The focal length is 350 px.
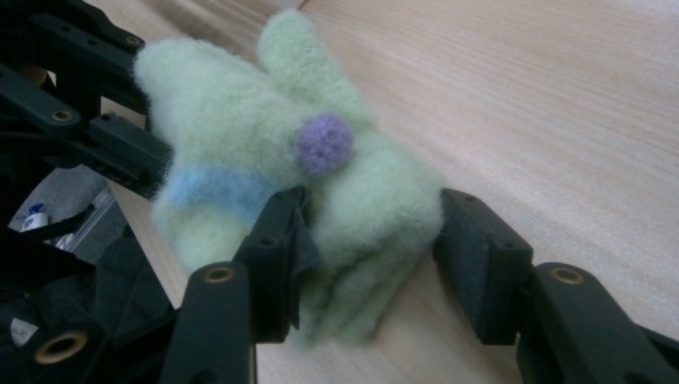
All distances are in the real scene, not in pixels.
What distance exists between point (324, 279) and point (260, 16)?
17.1 cm

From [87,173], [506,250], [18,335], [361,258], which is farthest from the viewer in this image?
[87,173]

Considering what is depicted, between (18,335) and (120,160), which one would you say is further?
(18,335)

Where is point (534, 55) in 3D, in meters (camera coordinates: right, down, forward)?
(0.069, -0.048, 0.121)

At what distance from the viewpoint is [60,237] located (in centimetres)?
130.3

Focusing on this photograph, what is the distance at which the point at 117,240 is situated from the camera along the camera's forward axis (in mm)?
301

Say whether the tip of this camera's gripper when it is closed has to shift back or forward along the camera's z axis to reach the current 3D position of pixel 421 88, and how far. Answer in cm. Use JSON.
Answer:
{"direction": "forward", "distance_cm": 2.3}

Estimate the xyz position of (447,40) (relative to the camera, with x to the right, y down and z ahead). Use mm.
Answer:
(44, -61, 139)

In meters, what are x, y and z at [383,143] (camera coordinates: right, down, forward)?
(0.014, -0.015, 0.109)

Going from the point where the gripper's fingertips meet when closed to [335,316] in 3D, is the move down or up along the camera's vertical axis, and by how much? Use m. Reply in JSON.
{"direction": "down", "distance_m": 0.026}

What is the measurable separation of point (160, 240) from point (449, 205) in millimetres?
135

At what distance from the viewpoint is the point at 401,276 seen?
92 millimetres

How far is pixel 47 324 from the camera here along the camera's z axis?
0.281 metres

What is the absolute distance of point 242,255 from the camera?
2.76 inches

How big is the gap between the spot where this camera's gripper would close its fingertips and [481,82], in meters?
0.064

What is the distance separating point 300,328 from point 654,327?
0.291 feet

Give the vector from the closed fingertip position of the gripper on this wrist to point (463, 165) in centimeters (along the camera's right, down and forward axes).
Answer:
(3.3, -1.5, 0.4)

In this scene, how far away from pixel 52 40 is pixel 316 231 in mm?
142

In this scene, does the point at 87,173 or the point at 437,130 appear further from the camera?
the point at 87,173

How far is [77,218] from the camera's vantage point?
128.7cm

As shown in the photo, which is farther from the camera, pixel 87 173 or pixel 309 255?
pixel 87 173

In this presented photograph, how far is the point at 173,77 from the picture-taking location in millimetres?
122

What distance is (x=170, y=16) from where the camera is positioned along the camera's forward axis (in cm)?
24.6

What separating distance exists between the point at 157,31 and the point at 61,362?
258 mm

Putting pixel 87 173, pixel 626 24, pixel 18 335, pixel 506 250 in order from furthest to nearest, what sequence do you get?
pixel 87 173 → pixel 18 335 → pixel 626 24 → pixel 506 250

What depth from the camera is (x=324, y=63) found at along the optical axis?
4.91 inches

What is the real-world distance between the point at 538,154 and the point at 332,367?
0.304 feet
